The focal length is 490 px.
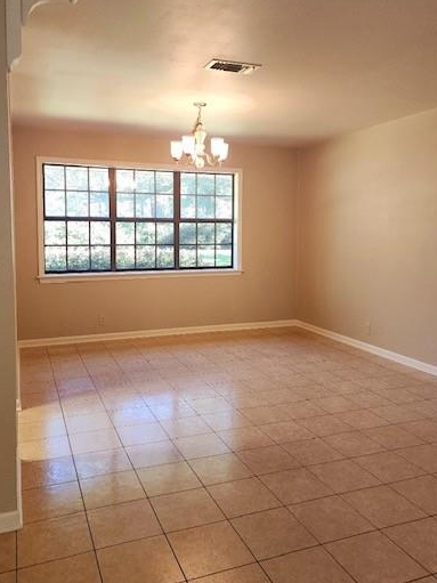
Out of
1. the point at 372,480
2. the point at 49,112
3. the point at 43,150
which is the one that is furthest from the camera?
the point at 43,150

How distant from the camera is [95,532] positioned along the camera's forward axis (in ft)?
7.49

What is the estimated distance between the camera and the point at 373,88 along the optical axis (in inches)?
147

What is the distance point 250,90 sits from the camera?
3.80 m

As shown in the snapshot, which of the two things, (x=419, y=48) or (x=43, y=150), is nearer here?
(x=419, y=48)

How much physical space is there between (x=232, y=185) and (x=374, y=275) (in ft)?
7.55

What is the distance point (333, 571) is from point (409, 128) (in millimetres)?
4064

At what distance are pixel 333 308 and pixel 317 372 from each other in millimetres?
1498

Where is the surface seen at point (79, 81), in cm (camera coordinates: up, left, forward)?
(159, 106, 360)

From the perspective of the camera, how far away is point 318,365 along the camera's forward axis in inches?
196

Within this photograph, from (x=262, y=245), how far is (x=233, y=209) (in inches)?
25.2

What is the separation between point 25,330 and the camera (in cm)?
560

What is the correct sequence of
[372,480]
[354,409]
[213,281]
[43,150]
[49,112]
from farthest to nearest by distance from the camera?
1. [213,281]
2. [43,150]
3. [49,112]
4. [354,409]
5. [372,480]

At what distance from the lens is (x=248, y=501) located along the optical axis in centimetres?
254

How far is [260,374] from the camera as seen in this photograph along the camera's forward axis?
4673 mm

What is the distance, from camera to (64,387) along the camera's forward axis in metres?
4.27

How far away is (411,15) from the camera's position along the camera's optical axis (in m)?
2.43

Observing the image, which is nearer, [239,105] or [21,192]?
[239,105]

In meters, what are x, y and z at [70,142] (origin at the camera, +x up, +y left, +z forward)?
(1.73, 1.72, 5.53)

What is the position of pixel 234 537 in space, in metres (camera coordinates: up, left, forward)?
(-1.10, -0.07, 2.25)

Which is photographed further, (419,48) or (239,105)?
(239,105)

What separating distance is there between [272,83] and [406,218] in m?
2.09

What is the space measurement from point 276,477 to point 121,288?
12.0ft
